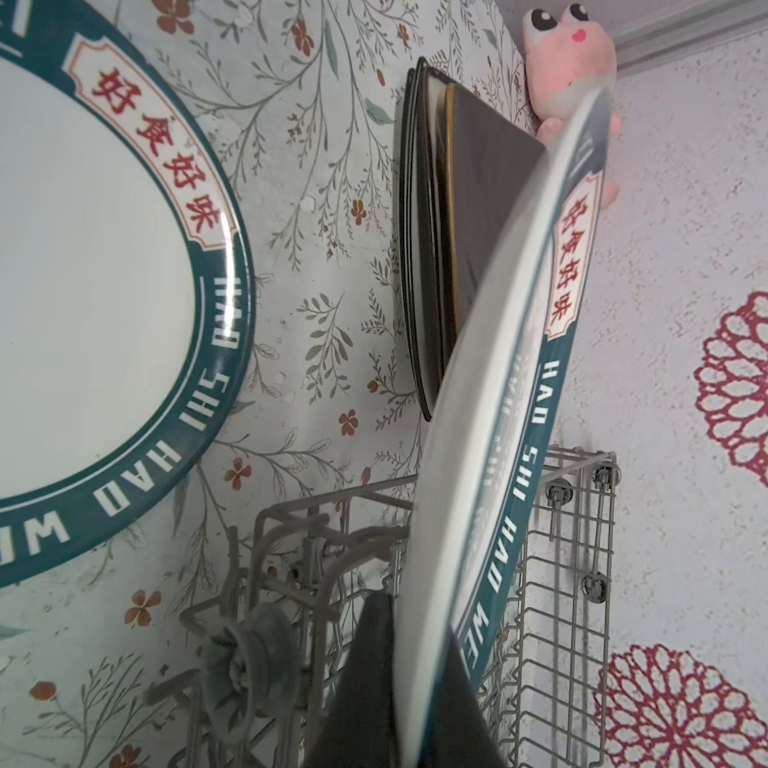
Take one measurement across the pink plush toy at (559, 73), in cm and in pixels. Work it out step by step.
True size ≈ 9.5 cm
Edges: (527, 79), (616, 64)
Size in pixels = sqrt((616 - 527)^2 + (79 - 64)^2) = 90 px
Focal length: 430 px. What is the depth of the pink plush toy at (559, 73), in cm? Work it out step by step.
Distance = focal length * true size / size in pixels = 430 * 9.5 / 90 = 45.4 cm
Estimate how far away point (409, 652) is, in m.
0.068
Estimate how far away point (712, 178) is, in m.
0.491
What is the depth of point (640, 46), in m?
0.530
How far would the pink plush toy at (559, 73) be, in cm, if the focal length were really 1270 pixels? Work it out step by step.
Distance = focal length * true size / size in pixels = 1270 * 9.5 / 90 = 134.1 cm
